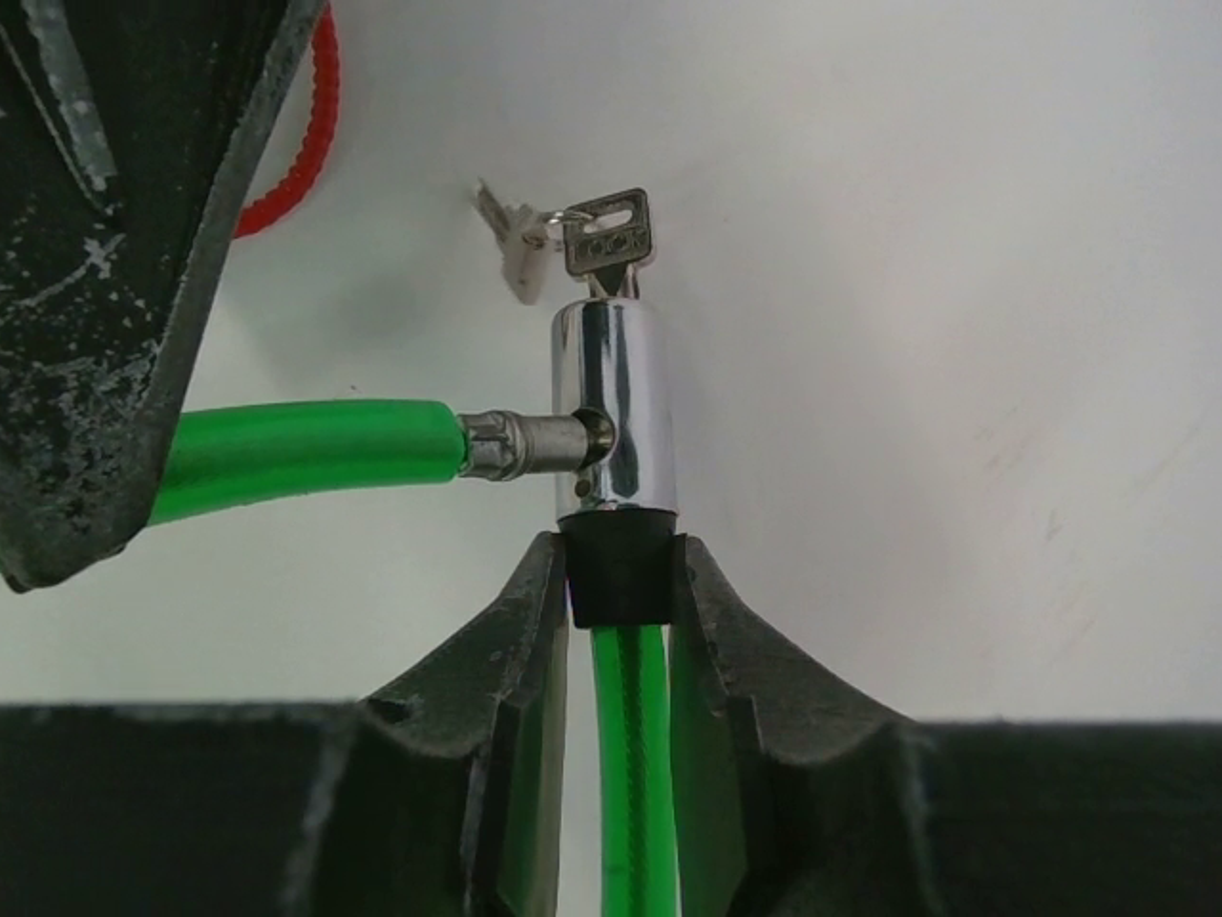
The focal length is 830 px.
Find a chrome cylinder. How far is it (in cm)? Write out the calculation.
Location: (610, 381)
Edges: (603, 298), (617, 509)
Span in pixels = √((617 − 603)² + (509 − 298)²) = 211 px
Real span ≈ 3.7 cm
Distance from the camera = focal length × real span ÷ span in pixels = 830 × 3.7 ÷ 211 = 14.6 cm
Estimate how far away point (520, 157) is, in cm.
20.5
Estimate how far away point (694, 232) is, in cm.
23.3
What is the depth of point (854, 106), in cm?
26.4
